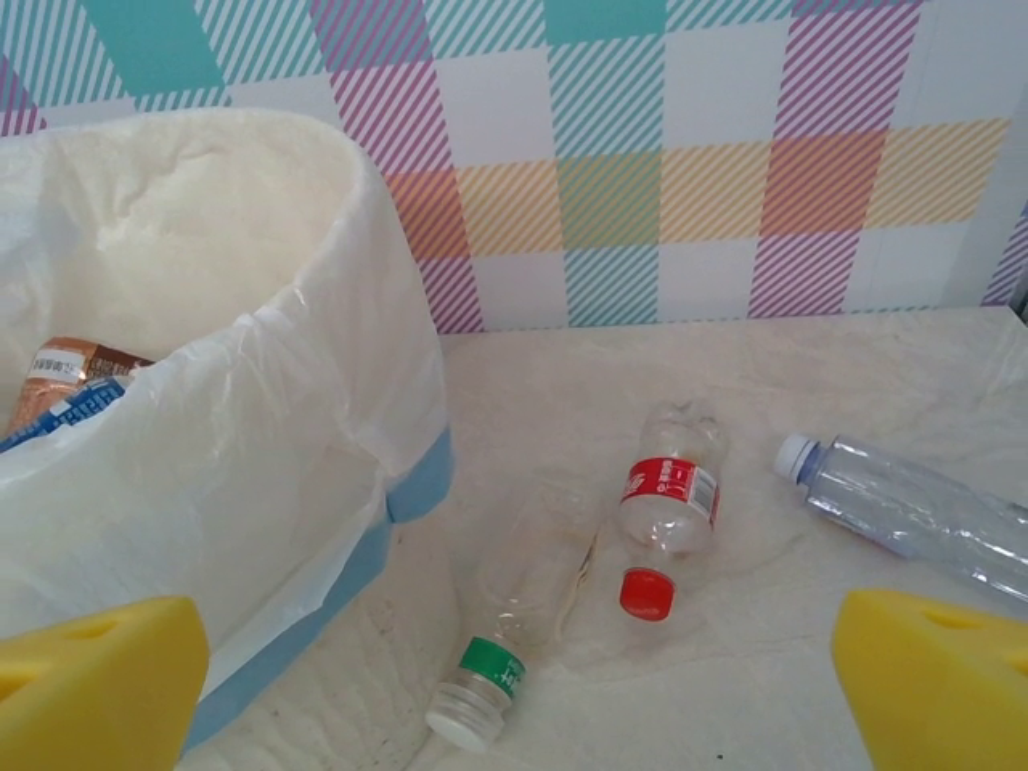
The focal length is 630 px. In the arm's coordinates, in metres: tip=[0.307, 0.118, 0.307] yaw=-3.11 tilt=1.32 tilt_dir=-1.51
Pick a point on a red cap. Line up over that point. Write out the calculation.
Red cap: at (648, 590)
Spot straight below the gripper: below the picture
Error right in the picture ~ 0.050 m
Error up in the picture ~ 0.156 m
Picture right, in the arm's axes = (cos(yaw), sin(yaw)) = (cos(-3.11), sin(-3.11)) = (-1.000, -0.032)
Picture up, in the arm's axes = (-sin(yaw), cos(yaw)) = (0.032, -1.000)
Move = error right * picture right + error up * picture up = 0.050 * (-1.000, -0.032) + 0.156 * (0.032, -1.000) = (-0.045, -0.158) m
New position = tip + move = (0.307, 0.118) + (-0.045, -0.158) = (0.262, -0.040) m
Distance to move = sqrt((-0.045)**2 + (-0.158)**2) = 0.164 m
Lined up to begin with (within 0.02 m)? 0.164 >= 0.02, so no
